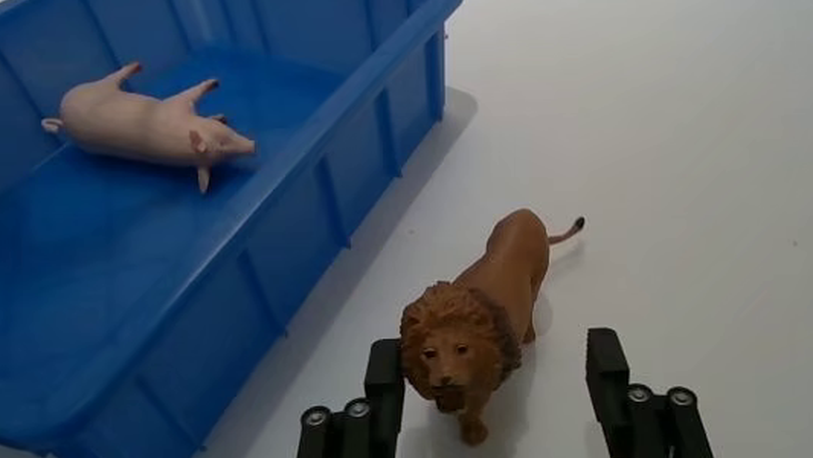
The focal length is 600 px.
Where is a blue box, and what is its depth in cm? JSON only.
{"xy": [136, 362], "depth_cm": 14.8}
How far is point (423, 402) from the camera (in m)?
0.210
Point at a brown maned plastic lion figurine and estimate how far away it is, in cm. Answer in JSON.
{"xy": [465, 330], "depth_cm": 15.4}
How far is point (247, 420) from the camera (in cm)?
20.4
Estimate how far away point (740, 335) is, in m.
0.234
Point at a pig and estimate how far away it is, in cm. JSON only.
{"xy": [109, 121], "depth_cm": 26.6}
